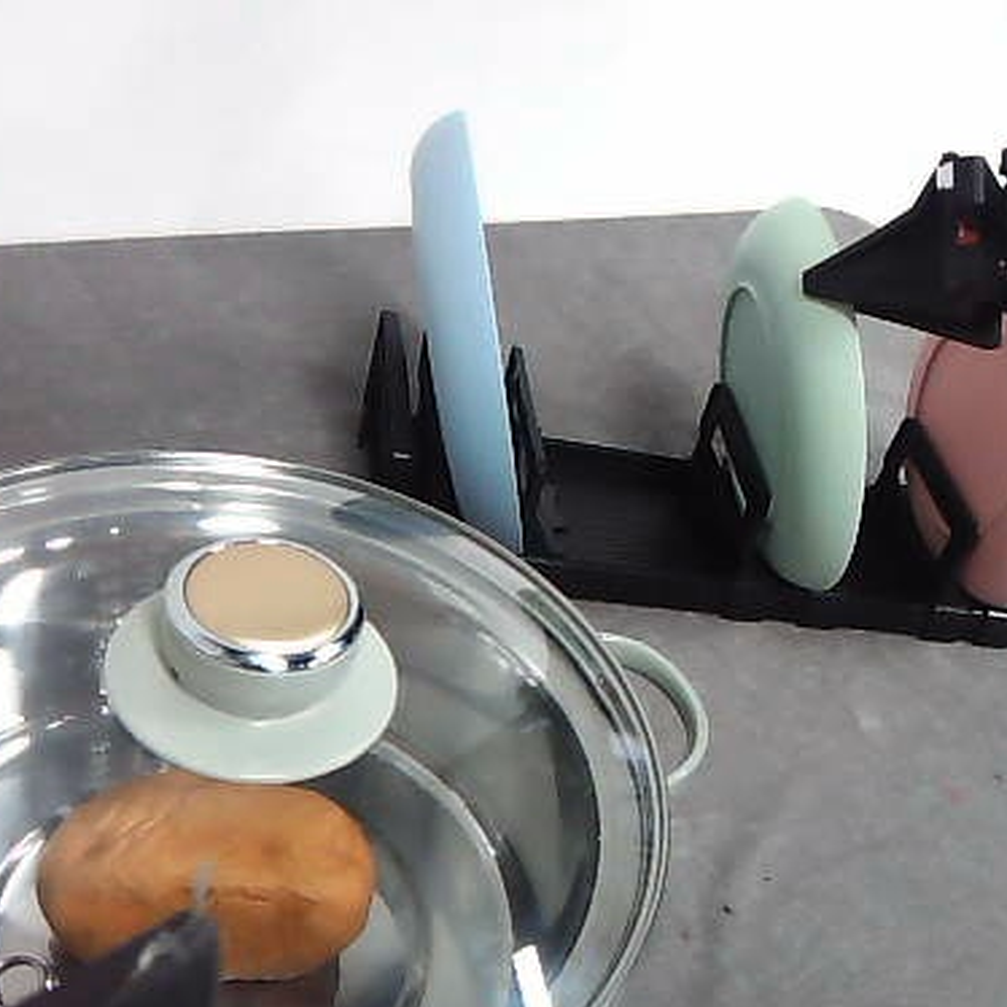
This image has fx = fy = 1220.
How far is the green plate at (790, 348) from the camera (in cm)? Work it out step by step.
True span ~ 19.1 cm
Edge pixels: (762, 214), (836, 584)
Apparent span = sqrt((836 - 762)**2 + (584 - 214)**2) = 377 px
Depth = focal length * true span / apparent span = 1220 * 19.1 / 377 = 61.8 cm
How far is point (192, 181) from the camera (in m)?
0.743
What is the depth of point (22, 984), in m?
0.367
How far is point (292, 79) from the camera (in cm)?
73.6
